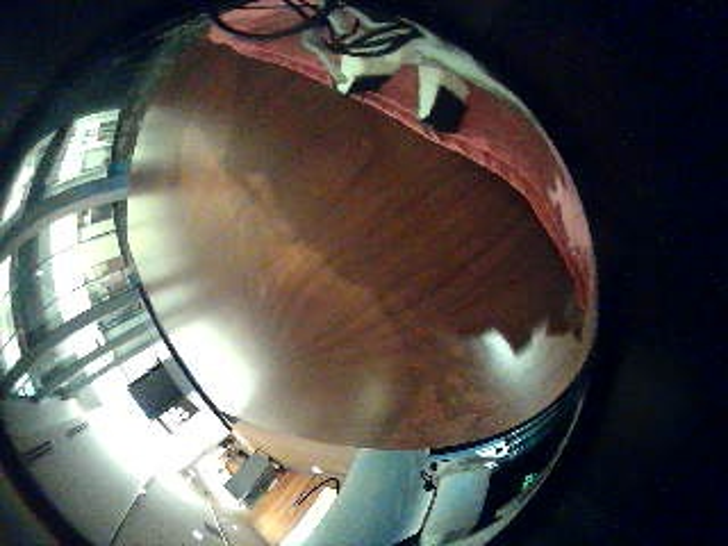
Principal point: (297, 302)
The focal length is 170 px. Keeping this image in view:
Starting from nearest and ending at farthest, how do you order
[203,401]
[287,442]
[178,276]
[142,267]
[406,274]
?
1. [406,274]
2. [178,276]
3. [142,267]
4. [203,401]
5. [287,442]

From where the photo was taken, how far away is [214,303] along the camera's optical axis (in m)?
0.155

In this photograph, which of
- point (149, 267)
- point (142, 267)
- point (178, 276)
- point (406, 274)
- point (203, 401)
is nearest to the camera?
point (406, 274)

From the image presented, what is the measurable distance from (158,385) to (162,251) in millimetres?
5045

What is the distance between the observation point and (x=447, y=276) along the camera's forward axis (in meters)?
0.052

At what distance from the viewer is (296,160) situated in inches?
2.53

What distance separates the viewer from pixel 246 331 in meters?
0.140

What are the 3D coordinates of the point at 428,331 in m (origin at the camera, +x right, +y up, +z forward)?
(0.059, -0.013, 0.063)

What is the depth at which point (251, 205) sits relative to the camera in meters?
0.088

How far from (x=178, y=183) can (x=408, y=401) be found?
0.253 meters

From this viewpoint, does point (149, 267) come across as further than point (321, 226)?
Yes

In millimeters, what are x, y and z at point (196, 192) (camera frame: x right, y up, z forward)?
(-80, 90, 110)

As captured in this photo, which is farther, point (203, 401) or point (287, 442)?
point (287, 442)

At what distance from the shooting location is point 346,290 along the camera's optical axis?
3.08 inches

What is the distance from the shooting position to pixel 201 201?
0.111 meters

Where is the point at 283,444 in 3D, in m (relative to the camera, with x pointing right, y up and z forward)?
(-0.234, -2.606, 2.541)

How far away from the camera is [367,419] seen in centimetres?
10.5

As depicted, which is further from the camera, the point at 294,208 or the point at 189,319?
the point at 189,319

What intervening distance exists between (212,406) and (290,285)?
812mm

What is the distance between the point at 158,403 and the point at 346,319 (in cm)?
540.3

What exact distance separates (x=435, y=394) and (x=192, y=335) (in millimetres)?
296

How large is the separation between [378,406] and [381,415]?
1.0cm

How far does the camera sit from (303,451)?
7.248ft
